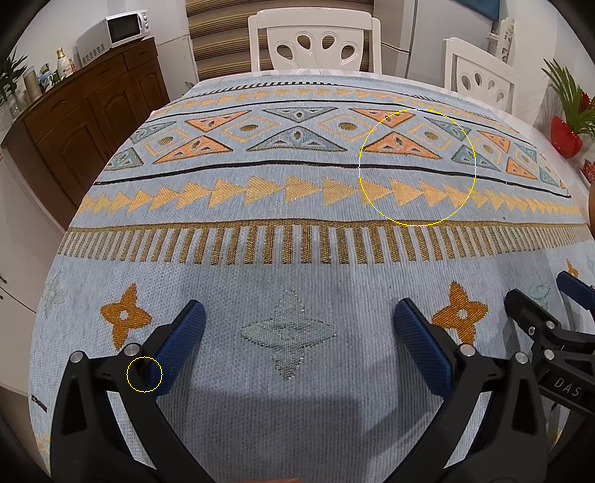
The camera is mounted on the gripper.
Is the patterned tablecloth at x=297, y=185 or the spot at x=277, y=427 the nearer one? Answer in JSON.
{"answer": "spot at x=277, y=427"}
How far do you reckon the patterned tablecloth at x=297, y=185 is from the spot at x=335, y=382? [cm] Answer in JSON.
{"answer_cm": 12.7}
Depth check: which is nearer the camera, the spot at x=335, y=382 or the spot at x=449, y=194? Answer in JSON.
{"answer": "spot at x=335, y=382"}
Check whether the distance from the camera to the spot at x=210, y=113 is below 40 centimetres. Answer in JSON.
{"answer": true}
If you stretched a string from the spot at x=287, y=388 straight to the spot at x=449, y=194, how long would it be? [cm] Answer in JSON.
{"answer_cm": 18.0}
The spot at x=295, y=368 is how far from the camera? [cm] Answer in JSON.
{"answer_cm": 9.4}
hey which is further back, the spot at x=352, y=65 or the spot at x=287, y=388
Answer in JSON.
{"answer": "spot at x=352, y=65"}
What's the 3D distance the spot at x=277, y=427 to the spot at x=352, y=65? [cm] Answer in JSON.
{"answer_cm": 72.4}
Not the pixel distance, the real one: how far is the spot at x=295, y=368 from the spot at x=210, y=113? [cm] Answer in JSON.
{"answer_cm": 28.2}
